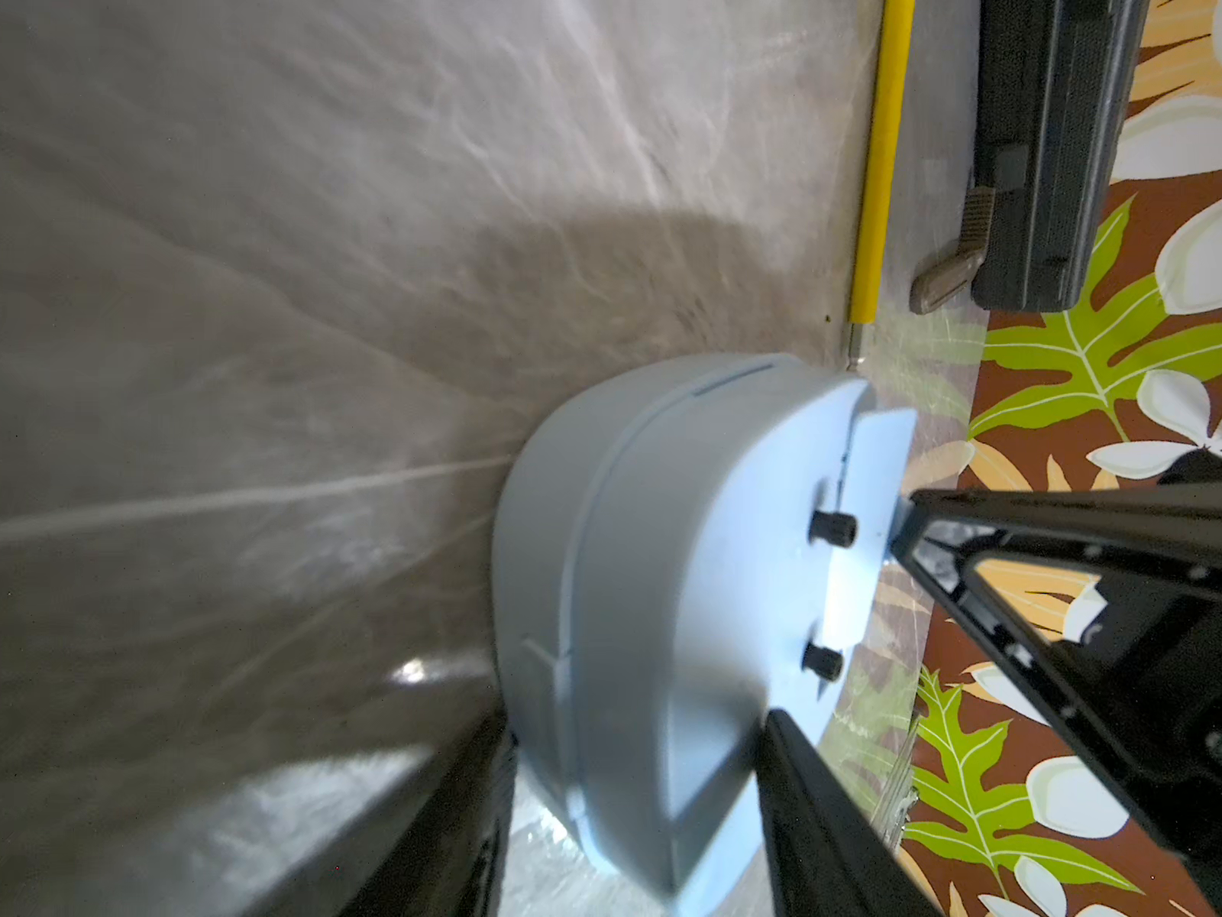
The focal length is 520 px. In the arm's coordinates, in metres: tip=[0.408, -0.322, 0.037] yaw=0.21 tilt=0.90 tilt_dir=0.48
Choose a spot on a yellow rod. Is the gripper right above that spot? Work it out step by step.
Yellow rod: pixel (889, 119)
Going straight down, the gripper lands at: (634, 745)
Error right in the image ≈ 0.152 m
Error up in the image ≈ 0.133 m
Image right, in the arm's axes = (cos(yaw), sin(yaw)) = (cos(0.21), sin(0.21)) = (0.978, 0.208)
Image up, in the arm's axes = (-sin(yaw), cos(yaw)) = (-0.208, 0.978)
Move = error right × image right + error up × image up = 0.152 × (0.978, 0.208) + 0.133 × (-0.208, 0.978) = (0.121, 0.162) m
Goal = tip + move = (0.408, -0.322) + (0.121, 0.162) = (0.529, -0.160) m
Length of the move = √(0.121² + 0.162²) = 0.202 m
Lined up (within 0.02 m)? 0.202 ≥ 0.02, so no
